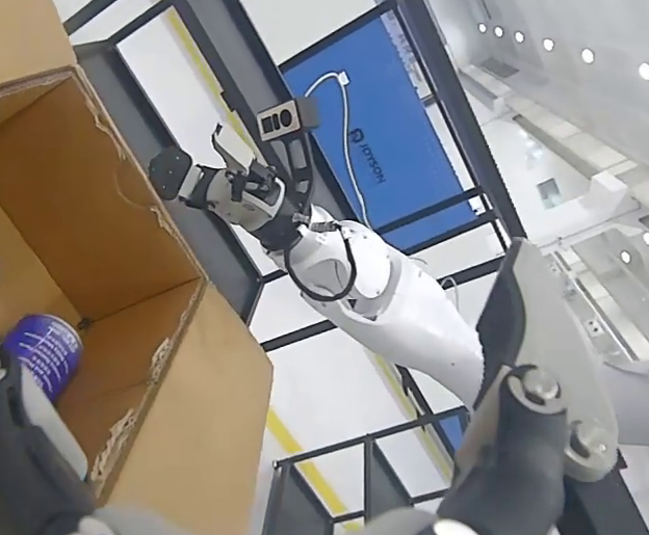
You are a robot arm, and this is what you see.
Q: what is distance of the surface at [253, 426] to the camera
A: The surface at [253, 426] sits about 17.9 inches away.
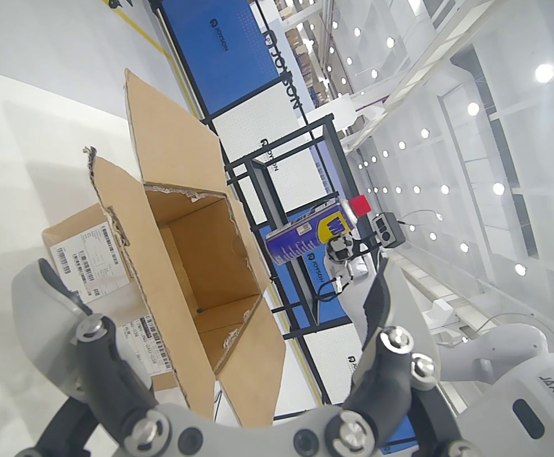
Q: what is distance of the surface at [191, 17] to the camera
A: The surface at [191, 17] sits about 123.9 inches away.
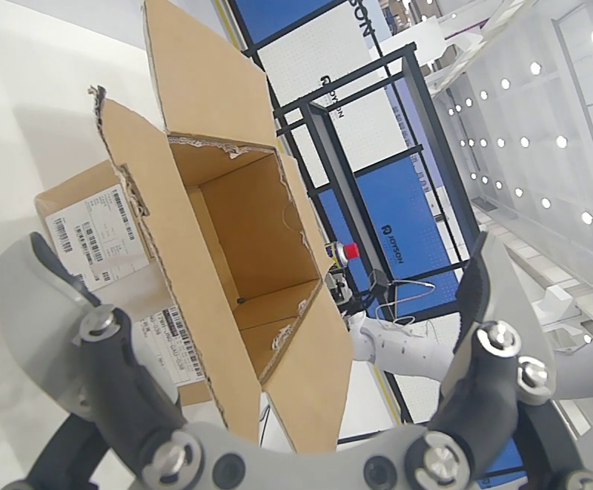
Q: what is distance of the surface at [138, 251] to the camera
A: The surface at [138, 251] sits about 12.4 inches away.
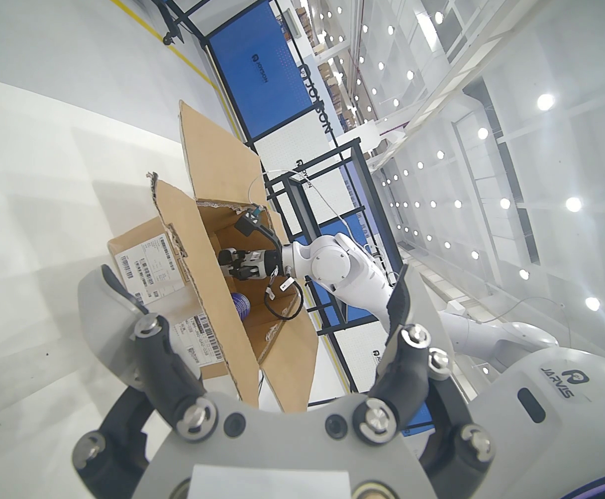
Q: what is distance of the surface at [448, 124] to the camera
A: The surface at [448, 124] sits about 187.8 inches away.
